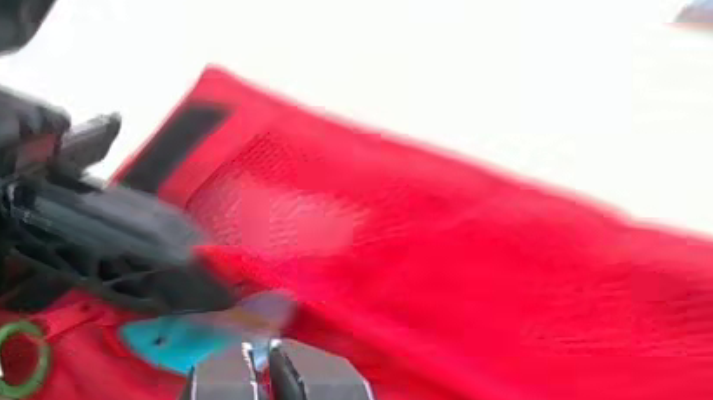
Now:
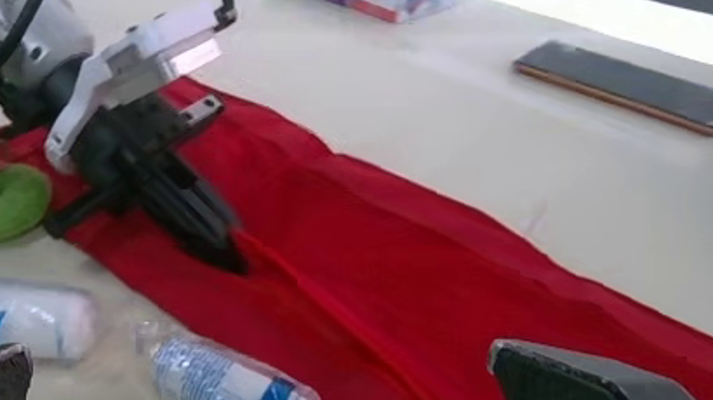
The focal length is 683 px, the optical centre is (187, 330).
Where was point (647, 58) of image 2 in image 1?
out of view
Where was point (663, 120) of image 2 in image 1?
out of view
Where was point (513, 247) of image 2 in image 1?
out of view
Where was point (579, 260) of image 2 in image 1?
out of view
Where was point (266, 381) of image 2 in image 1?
out of view
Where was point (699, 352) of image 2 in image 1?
out of view
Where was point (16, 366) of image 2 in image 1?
on the gripper
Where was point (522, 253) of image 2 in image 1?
out of view
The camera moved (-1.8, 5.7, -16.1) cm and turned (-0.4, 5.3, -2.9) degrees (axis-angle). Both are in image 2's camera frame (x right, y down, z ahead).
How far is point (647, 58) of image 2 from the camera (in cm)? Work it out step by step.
Match in image 1: out of view, so can't triangulate
Depth ≈ 59.6 cm
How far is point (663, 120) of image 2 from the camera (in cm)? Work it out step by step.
Match in image 1: out of view, so can't triangulate
Depth ≈ 51.0 cm
